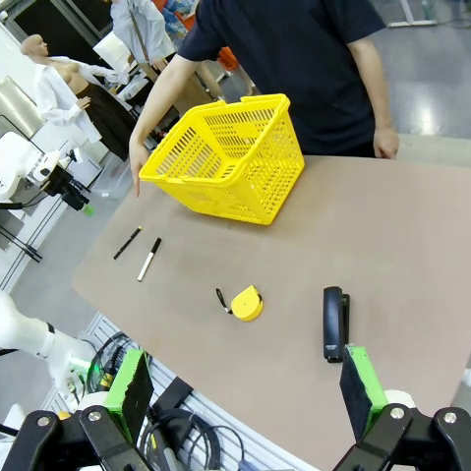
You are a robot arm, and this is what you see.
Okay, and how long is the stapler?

~12.0 cm

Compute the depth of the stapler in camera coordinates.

~52.6 cm

